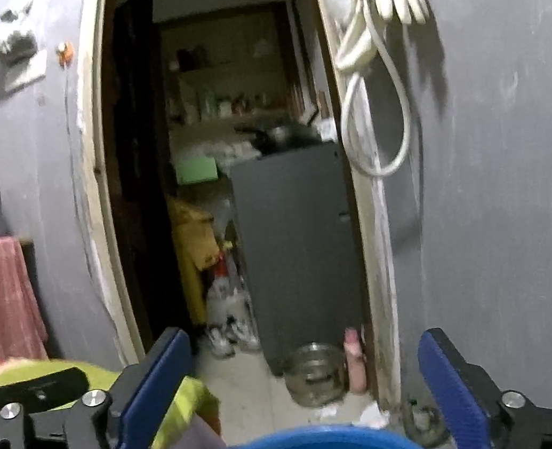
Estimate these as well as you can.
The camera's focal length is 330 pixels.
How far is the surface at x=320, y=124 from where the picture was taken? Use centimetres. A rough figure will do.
Approximately 143 cm

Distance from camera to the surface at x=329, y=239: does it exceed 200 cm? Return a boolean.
False

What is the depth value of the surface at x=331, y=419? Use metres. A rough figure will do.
Approximately 0.88 m

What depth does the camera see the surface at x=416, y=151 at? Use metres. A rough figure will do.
Approximately 0.74 m

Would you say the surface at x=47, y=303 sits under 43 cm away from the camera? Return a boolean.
False

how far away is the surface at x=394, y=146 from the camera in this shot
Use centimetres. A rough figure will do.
Approximately 77 cm

